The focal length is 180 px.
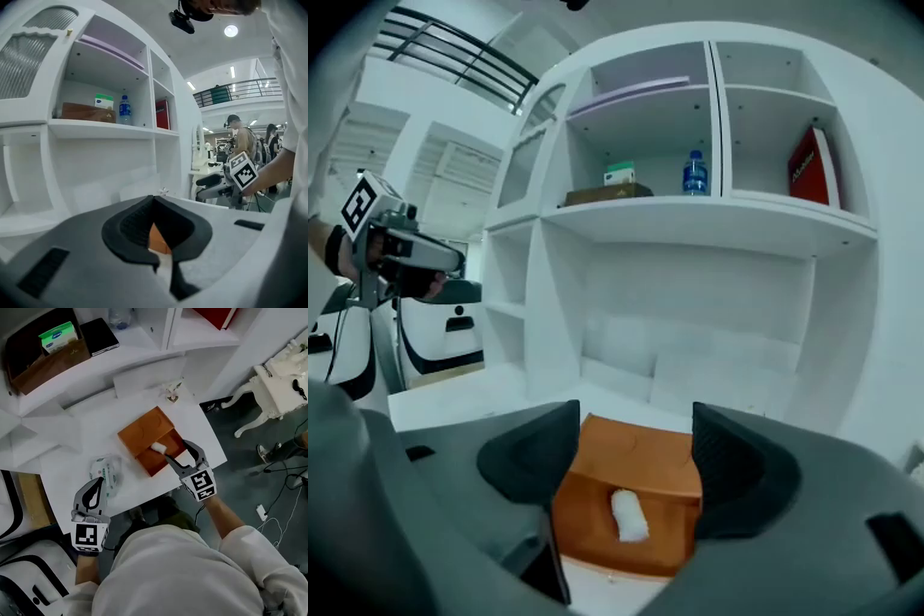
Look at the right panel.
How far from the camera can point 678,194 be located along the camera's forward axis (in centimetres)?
48.0

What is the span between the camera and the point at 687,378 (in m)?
0.477

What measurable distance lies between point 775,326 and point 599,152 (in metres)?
0.792

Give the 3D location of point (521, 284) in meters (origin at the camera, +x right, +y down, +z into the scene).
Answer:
(-0.372, -0.092, 0.682)

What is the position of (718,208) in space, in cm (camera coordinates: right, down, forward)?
(16.4, -16.4, 24.5)

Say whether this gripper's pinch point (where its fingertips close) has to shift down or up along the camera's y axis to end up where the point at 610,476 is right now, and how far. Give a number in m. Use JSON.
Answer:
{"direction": "down", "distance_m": 0.202}

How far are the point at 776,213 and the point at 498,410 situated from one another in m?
0.738

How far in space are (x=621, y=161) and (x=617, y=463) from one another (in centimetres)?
85.5

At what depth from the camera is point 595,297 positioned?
705 millimetres

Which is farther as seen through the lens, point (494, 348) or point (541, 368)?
point (494, 348)

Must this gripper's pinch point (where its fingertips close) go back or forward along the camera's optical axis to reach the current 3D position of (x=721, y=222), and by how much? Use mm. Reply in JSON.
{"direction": "forward", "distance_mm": 185}

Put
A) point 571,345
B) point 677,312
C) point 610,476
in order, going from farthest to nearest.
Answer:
point 571,345 > point 677,312 > point 610,476

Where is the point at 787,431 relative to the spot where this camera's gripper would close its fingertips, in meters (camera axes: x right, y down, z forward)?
(0.051, -0.012, -0.068)

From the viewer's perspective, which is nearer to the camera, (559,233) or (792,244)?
(792,244)

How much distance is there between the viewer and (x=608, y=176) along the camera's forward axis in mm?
384

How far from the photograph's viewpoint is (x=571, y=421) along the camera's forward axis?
3.35 inches

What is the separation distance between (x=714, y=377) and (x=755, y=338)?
168mm

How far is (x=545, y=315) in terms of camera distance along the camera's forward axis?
494mm

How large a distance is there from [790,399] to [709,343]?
28.8 cm

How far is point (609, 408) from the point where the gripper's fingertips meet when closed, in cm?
48.6

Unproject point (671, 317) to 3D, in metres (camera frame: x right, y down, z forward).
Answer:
(0.178, 0.033, 0.558)

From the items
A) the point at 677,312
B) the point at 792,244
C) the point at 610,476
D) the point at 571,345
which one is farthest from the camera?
the point at 571,345

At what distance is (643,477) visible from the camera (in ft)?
0.719

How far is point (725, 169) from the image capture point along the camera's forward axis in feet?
0.728

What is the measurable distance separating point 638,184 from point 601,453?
544 millimetres

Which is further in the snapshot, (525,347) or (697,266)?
(697,266)

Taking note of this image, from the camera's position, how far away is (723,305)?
0.472 meters
